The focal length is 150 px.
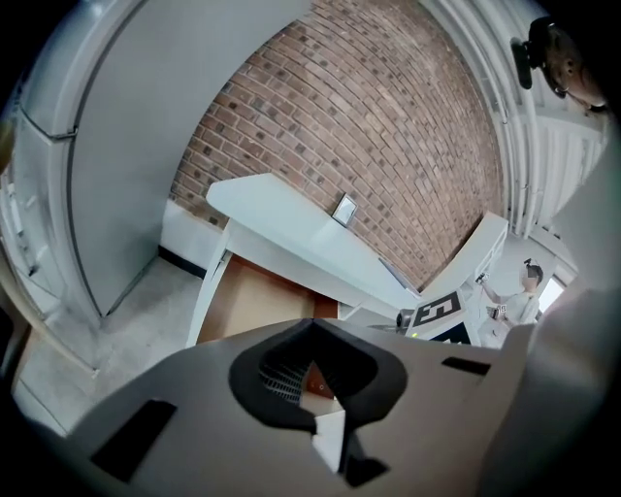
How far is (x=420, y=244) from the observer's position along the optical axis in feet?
3.449

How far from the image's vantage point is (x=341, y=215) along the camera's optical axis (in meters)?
0.757

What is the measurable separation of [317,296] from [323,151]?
0.640m

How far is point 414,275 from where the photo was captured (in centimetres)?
125.1

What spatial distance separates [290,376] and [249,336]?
0.037m

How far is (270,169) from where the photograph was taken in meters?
0.627

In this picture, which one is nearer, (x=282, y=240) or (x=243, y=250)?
(x=282, y=240)

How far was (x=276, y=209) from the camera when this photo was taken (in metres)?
0.212

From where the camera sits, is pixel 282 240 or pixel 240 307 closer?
pixel 282 240

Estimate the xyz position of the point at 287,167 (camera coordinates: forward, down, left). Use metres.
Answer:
(0.637, -0.386, 0.109)

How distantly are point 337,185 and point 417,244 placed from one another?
851 mm

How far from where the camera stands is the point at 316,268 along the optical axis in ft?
0.831

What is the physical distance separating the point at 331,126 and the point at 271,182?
1.482 feet

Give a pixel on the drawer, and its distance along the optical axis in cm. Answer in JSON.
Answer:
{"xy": [255, 297], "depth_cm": 34.9}

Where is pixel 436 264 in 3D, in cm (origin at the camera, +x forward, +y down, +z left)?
(125.2, 16.1, -130.2)

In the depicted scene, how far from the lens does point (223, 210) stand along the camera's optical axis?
0.124 metres

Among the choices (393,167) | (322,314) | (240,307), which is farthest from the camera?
(393,167)

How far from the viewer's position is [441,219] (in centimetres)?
96.8
